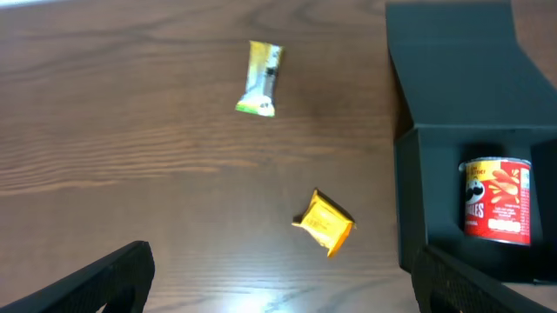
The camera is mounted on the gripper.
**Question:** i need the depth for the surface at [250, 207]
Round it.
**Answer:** 0.42 metres

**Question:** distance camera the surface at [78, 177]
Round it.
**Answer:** 0.45 metres

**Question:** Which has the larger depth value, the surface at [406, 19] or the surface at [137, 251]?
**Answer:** The surface at [406, 19]

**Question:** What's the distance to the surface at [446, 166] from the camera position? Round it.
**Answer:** 0.41 metres

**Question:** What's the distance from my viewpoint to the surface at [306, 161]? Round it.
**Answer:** 0.43 metres

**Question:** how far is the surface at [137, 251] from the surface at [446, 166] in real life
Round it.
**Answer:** 0.44 metres

